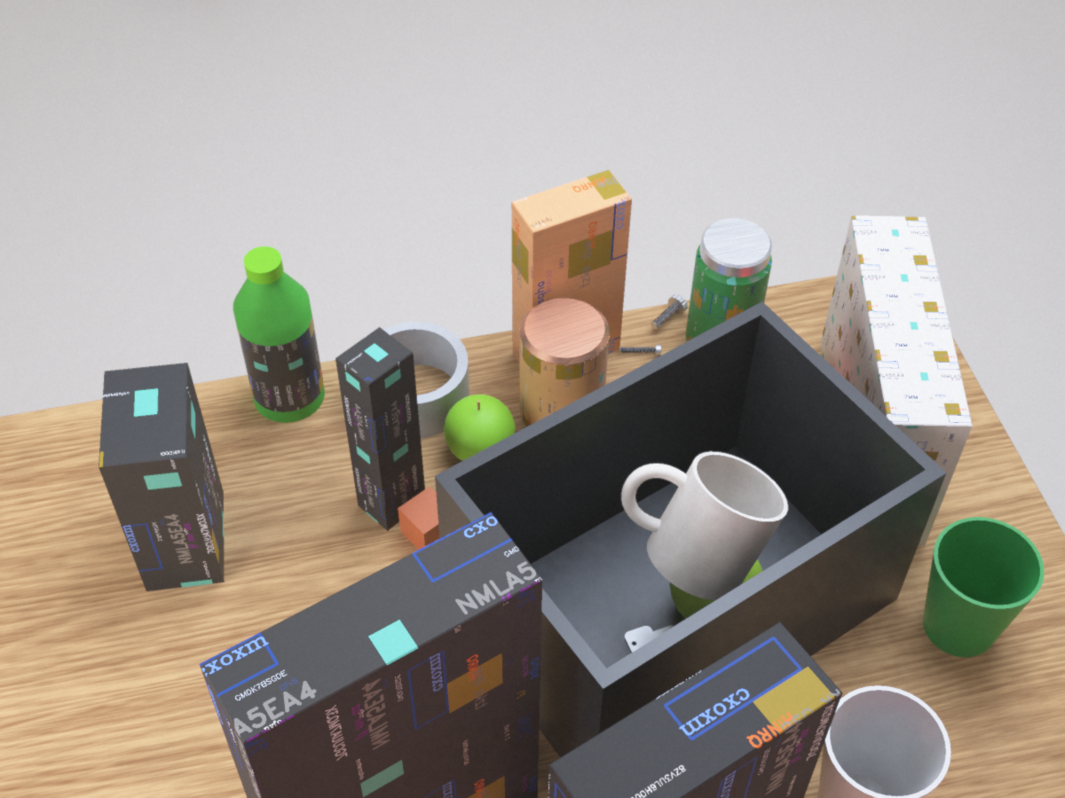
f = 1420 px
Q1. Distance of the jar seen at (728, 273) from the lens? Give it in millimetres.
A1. 1199 mm

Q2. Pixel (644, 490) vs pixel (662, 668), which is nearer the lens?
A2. pixel (662, 668)

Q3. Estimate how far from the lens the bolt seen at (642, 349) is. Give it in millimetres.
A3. 1292 mm

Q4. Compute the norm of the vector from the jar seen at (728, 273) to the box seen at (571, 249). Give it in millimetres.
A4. 138 mm

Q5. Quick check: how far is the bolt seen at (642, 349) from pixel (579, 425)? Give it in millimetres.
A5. 261 mm

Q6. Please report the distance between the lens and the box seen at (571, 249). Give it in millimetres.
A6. 1166 mm

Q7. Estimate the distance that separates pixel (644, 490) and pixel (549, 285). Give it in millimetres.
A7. 189 mm

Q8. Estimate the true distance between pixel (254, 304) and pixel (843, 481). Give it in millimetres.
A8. 488 mm

